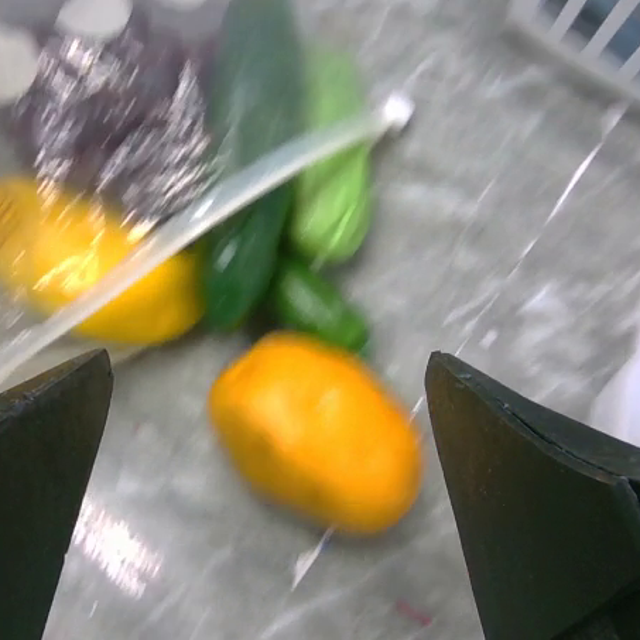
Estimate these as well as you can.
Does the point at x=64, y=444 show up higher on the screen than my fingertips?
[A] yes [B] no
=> B
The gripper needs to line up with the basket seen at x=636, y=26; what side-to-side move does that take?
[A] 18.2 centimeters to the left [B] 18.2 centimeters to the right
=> B
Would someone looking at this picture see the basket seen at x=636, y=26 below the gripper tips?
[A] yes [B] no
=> B
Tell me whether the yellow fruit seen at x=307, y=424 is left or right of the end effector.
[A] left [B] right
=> B
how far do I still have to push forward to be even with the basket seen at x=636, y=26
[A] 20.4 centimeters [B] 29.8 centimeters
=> A
